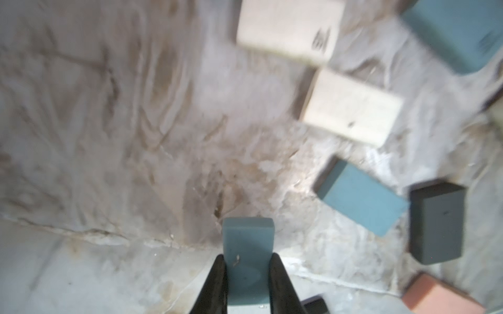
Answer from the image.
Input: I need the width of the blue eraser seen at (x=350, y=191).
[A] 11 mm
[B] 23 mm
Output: [B]
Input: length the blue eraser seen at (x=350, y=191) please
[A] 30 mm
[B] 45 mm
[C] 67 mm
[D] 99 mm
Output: [B]
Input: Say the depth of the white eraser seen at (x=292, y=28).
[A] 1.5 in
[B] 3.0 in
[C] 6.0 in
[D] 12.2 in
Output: [B]
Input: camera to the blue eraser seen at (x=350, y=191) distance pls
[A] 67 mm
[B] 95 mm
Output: [B]
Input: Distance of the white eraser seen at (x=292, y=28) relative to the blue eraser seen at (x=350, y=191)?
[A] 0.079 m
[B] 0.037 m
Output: [A]
